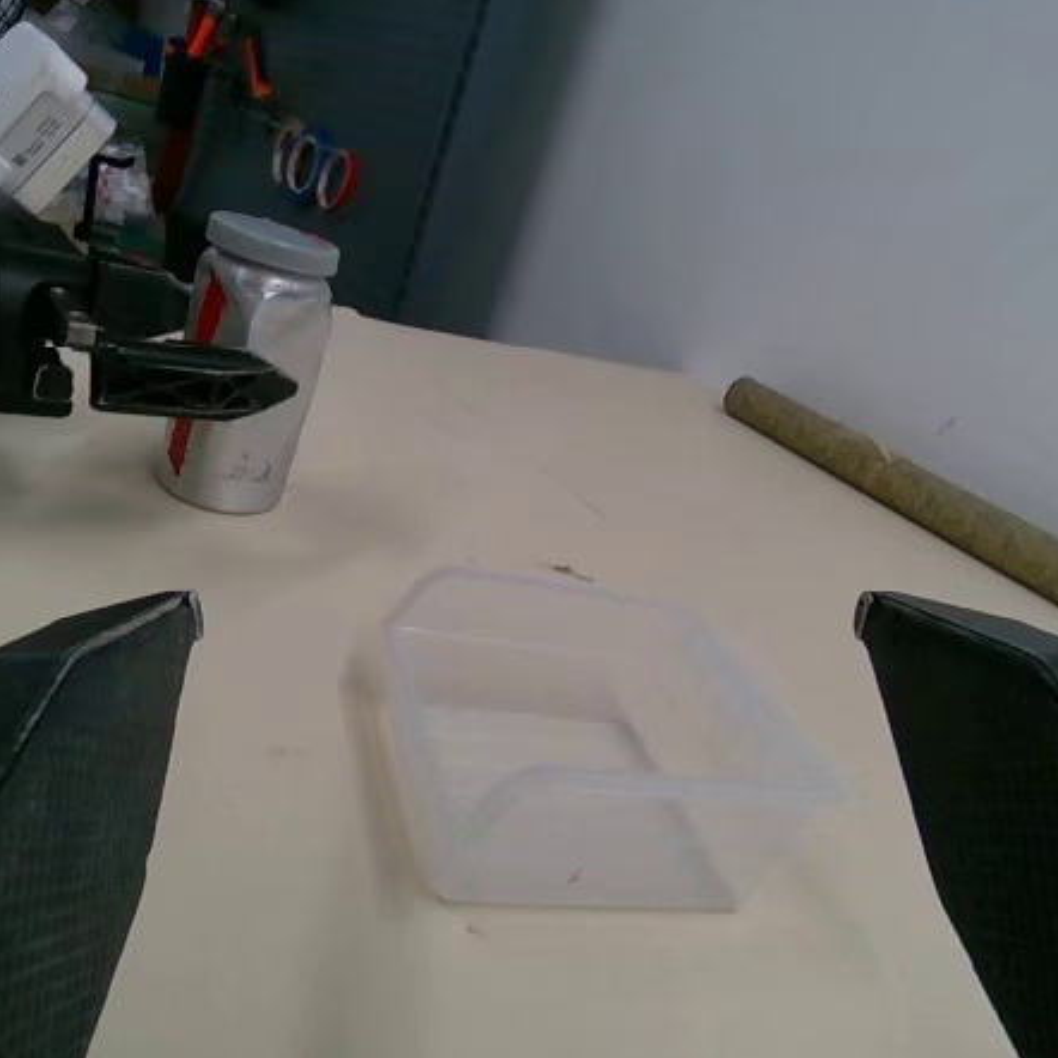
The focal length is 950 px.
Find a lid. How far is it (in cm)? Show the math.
Pixel: (247, 235)
Edges: (210, 223), (335, 265)
Size in the image = √((335 - 210)² + (265 - 223)²) = 132 px
Physical size ≈ 4.9 cm
Depth = focal length × physical size / size in the image = 950 × 4.9 / 132 = 35.3 cm
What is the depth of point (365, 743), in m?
0.29
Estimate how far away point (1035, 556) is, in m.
0.66
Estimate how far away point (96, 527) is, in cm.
36.3
